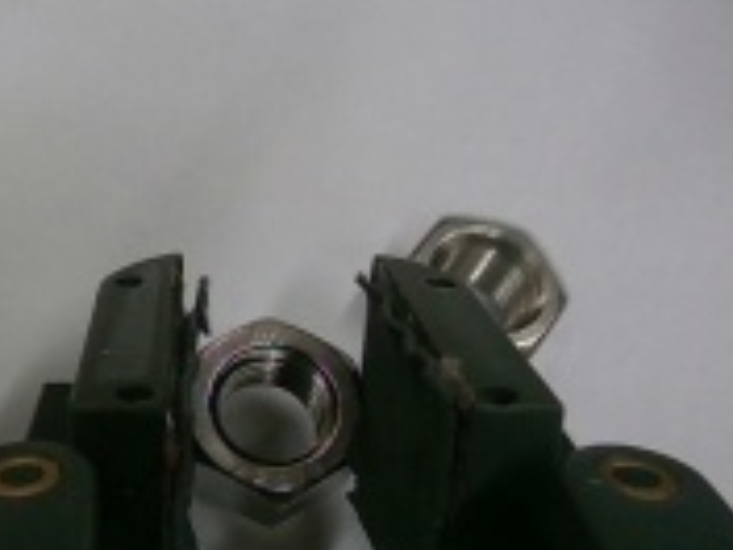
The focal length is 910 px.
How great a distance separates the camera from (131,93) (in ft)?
0.469

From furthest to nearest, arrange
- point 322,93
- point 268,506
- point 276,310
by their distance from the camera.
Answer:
point 322,93
point 276,310
point 268,506

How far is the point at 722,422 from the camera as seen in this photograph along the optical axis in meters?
0.140

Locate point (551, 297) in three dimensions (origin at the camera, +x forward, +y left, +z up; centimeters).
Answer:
(11.7, -2.2, -0.3)

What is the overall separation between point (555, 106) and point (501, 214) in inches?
1.04

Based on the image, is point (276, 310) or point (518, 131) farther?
point (518, 131)

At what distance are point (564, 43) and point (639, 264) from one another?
4.5 cm

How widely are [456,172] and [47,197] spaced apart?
0.212 feet

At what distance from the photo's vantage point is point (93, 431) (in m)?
0.069

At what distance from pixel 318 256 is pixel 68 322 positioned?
1.51 inches

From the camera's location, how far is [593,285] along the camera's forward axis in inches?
5.77

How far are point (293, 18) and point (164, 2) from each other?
0.023 metres

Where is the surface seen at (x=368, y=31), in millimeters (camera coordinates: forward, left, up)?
(162, 0, 42)

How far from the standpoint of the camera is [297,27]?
15.9cm

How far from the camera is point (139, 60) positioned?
0.147 meters

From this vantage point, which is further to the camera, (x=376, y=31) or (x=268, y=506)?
(x=376, y=31)

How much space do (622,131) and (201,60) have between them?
0.237 ft

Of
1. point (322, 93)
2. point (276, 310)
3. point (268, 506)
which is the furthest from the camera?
point (322, 93)

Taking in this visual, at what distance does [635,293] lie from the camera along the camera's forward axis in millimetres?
148

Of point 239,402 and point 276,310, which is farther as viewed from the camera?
point 276,310

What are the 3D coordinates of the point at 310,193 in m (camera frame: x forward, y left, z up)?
(0.142, 0.009, 0.013)

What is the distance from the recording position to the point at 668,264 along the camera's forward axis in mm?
152

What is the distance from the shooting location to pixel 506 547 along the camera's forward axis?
75 millimetres
